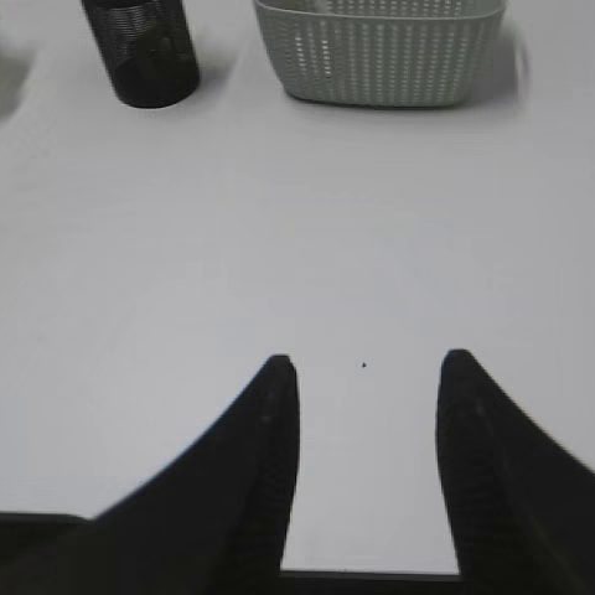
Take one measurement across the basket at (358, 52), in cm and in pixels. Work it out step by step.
Actual size ≈ 17.3 cm
Edges: (268, 53), (486, 53)
Apparent size = 486 - 268 = 218 px
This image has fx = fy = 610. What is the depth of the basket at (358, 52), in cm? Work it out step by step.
Distance = focal length * actual size / apparent size = 610 * 17.3 / 218 = 48.4 cm
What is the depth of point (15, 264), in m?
0.418
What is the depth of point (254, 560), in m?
0.078
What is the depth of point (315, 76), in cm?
49.4
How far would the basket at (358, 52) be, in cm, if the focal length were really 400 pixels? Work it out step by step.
Distance = focal length * actual size / apparent size = 400 * 17.3 / 218 = 31.7 cm
